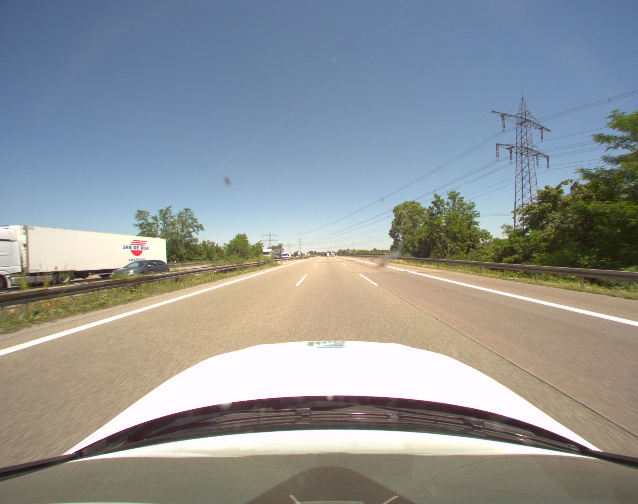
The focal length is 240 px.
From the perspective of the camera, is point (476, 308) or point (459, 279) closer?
point (476, 308)

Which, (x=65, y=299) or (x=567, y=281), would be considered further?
(x=567, y=281)

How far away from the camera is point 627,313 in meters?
5.48

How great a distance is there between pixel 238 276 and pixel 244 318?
12.3 m

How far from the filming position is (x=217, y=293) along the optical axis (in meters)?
9.65

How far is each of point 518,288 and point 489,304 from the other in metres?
3.91

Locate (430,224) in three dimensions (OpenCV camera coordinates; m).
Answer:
(14.46, -3.49, 32.37)

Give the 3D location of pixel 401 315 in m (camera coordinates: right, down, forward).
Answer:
(1.91, 1.56, 5.81)

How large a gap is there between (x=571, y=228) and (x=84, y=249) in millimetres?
34310

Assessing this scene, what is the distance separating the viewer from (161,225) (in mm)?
52320

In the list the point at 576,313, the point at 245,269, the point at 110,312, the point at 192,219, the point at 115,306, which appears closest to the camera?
the point at 576,313

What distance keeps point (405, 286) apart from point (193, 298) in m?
8.52

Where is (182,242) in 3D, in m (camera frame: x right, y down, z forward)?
(-31.26, -1.85, 53.06)

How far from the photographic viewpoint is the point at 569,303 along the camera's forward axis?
6575 mm

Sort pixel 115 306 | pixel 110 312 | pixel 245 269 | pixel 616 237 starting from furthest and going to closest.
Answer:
1. pixel 245 269
2. pixel 616 237
3. pixel 115 306
4. pixel 110 312

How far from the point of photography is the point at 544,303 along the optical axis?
707cm

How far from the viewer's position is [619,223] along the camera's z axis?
11.5 metres

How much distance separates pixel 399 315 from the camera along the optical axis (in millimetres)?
5657

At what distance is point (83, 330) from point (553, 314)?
10.4 metres

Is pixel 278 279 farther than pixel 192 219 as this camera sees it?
No

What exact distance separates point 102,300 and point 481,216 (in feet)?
121

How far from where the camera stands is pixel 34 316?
5.95 m

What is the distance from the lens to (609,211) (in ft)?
35.5
